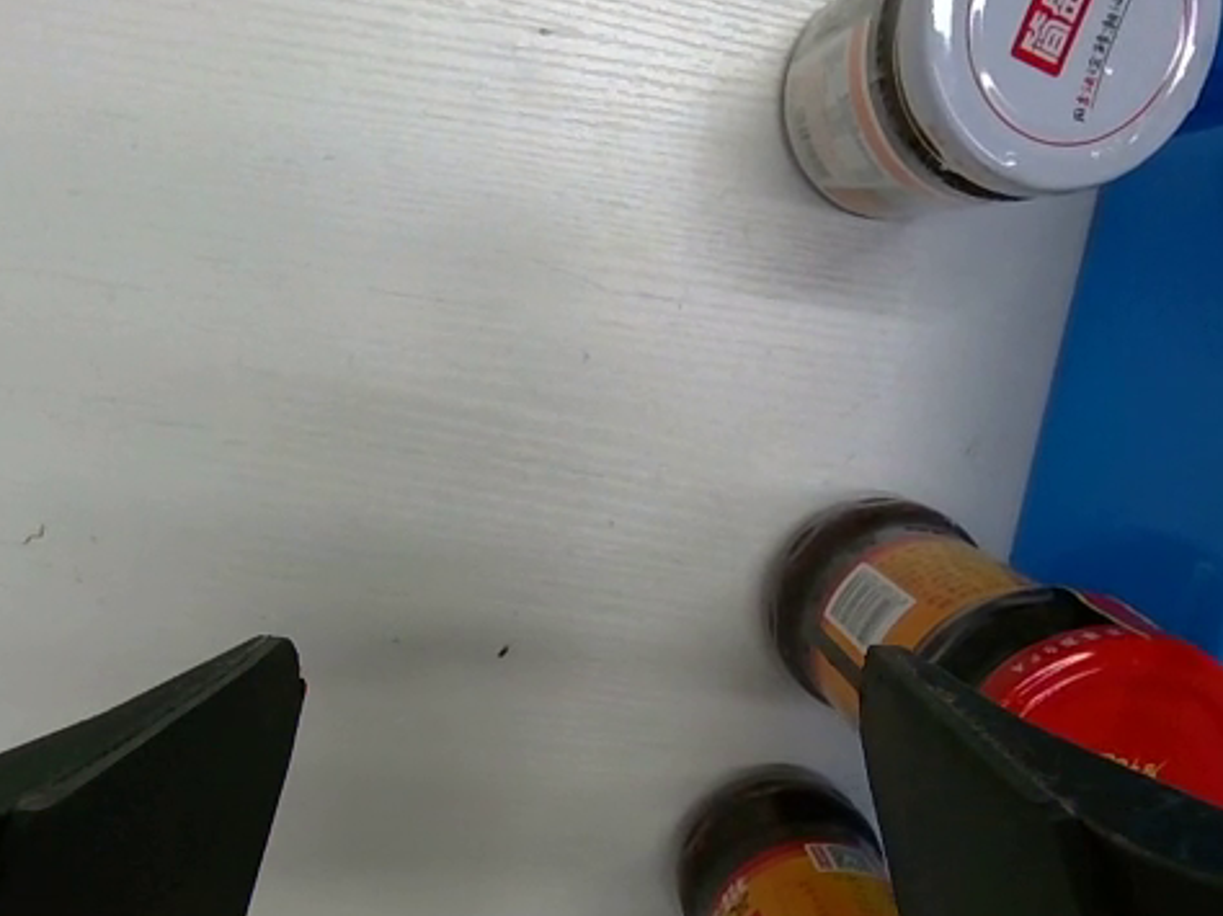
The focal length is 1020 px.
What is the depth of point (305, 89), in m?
0.27
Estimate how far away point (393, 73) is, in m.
0.27
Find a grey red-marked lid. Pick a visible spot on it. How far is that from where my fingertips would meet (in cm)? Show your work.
Where the fingertips would meet: pixel (573, 666), depth ≈ 14.9 cm
Grey red-marked lid: pixel (1056, 39), depth ≈ 19.1 cm
Forward = object depth − fingertip depth = 19.1 − 14.9 = 4.2 cm
Right of the fingertips ≈ 9.1 cm
Down from the fingertips ≈ -11.4 cm
Distance = √(forward² + right² + down²) = √(4.2² + 9.1² + (-11.4)²) = 15.2 cm
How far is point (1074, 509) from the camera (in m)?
0.29
